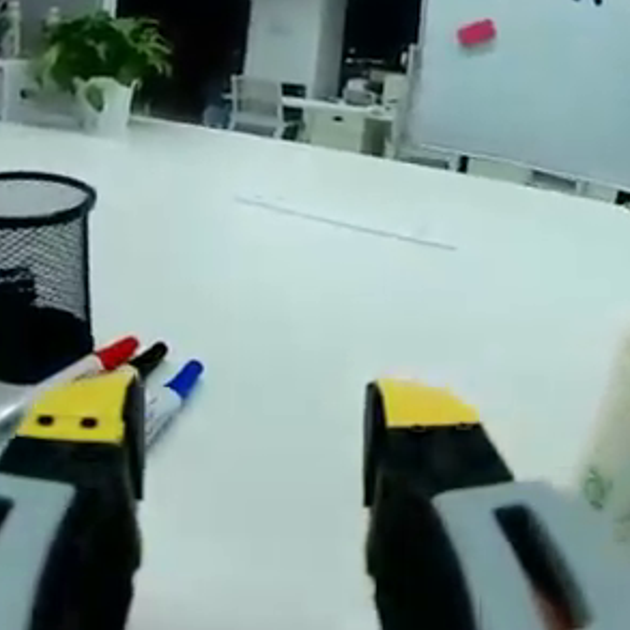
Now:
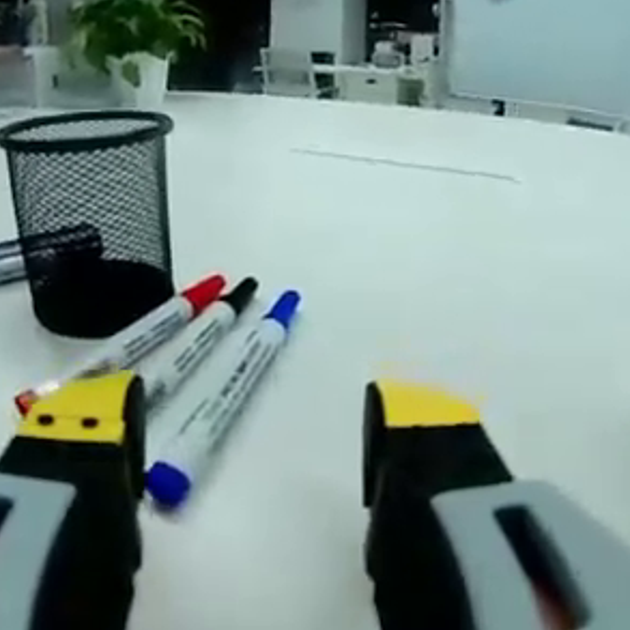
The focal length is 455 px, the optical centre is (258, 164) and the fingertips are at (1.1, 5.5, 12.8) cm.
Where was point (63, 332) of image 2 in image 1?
out of view
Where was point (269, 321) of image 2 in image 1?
[169, 390]
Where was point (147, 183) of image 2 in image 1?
[72, 248]
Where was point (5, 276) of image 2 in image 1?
out of view
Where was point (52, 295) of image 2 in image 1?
out of view
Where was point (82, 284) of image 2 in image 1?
[12, 329]
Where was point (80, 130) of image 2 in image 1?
[10, 201]
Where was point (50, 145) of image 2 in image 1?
out of view
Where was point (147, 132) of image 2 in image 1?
[70, 212]
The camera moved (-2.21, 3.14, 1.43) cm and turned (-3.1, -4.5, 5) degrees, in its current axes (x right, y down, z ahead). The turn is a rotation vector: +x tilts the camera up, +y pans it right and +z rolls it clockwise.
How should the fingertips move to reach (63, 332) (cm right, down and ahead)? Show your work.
In image 1: out of view, so can't triangulate
Depth: about 19.8 cm
Right of the camera: about -9.6 cm
Down from the camera: about 8.3 cm
From the fingertips = (right, down, depth) - fingertips = (-9.6, 8.3, 19.8) - (1.1, 5.5, 12.8) = (-10.7, 2.8, 7.0) cm
Is that point where the fingertips would close? no
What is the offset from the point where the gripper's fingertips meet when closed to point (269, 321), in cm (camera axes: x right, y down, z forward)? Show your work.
In image 1: (169, 390)
Lens distortion: too large to triangulate
Depth: about 19.8 cm
Right of the camera: about 0.5 cm
Down from the camera: about 7.1 cm
From the fingertips = (right, down, depth) - fingertips = (0.5, 7.1, 19.8) - (1.1, 5.5, 12.8) = (-0.6, 1.6, 7.0) cm
Is that point where the fingertips would close? no
